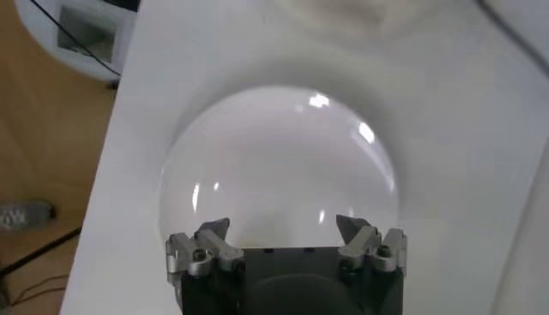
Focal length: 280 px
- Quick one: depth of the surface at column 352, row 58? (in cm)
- 38.6 cm
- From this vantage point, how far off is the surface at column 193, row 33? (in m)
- 0.374 m
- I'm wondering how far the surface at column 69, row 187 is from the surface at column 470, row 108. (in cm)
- 133.7 cm
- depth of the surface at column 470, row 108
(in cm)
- 39.7 cm
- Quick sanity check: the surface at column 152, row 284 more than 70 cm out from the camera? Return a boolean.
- false
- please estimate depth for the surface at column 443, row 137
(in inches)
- 15.7 in
